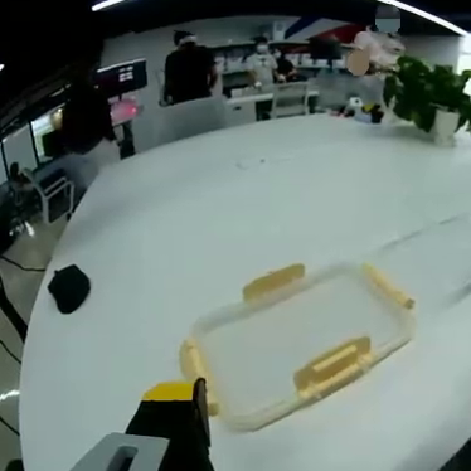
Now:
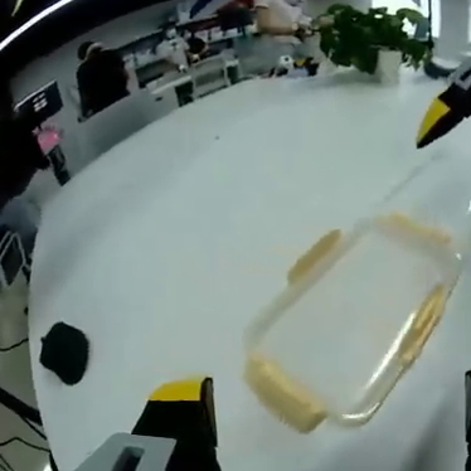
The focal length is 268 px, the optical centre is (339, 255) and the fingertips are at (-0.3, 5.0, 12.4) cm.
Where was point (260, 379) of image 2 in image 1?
[185, 359]
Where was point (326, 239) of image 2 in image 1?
[287, 271]
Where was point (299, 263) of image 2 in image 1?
[255, 284]
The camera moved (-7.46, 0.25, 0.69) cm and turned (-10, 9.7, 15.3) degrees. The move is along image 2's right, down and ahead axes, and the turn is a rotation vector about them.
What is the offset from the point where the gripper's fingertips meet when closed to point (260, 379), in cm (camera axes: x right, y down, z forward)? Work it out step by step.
Same point in image 1: (185, 359)
Lens distortion: too large to triangulate
Estimated depth ≈ 16.2 cm
Right of the camera ≈ -5.4 cm
Down from the camera ≈ 8.4 cm
From the fingertips = (right, down, depth) − fingertips = (-5.4, 8.4, 16.2) − (-0.3, 5.0, 12.4) = (-5.1, 3.4, 3.8) cm
Between the fingers? no
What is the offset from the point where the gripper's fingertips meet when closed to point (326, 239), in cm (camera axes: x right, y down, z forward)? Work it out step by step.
Same point in image 1: (287, 271)
Lens distortion: small
With the camera's turn undone = (287, 271) rotated by (10, -9.7, -15.3) degrees = (238, 244)
Disparity in x = 238 − 326 = -88 px
Pixels from centre = 238 − 339 = -101 px
Depth = (focal length × move right − pixels from centre × move ahead) ÷ disparity = (268 × (-7.46) − (-101) × 0.69) ÷ (-88) = (-1999.28 − (-69.69)) ÷ (-88) = -1929.59 ÷ (-88) = 21.9 cm
Right of the camera = (x − centre x) × depth ÷ focal length = (326 − 339) × 21.9 ÷ 268 = -1.1 cm
Down from the camera = (y − centre y) × depth ÷ focal length = (239 − 255) × 21.9 ÷ 268 = -1.3 cm
From the fingertips = (right, down, depth) − fingertips = (-1.1, -1.3, 21.9) − (-0.3, 5.0, 12.4) = (-0.8, -6.3, 9.5) cm
Between the fingers? no
